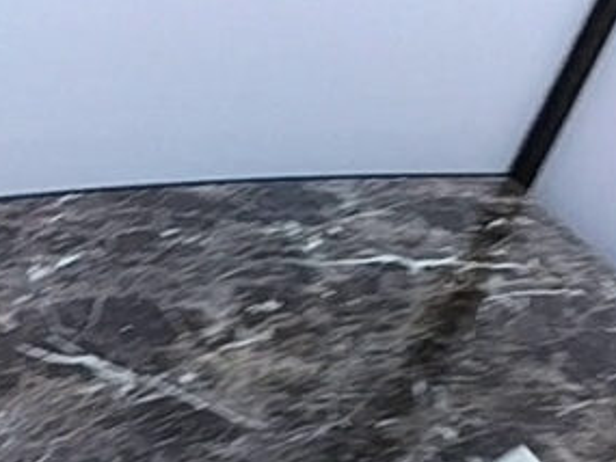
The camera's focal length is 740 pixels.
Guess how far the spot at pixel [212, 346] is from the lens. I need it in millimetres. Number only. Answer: 505
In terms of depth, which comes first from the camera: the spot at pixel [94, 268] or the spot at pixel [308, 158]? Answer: spot at pixel [94, 268]
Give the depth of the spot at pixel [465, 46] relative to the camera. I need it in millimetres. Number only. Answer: 807
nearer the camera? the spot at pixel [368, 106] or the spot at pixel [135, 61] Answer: spot at pixel [135, 61]
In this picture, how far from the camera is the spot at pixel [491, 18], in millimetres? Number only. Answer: 800
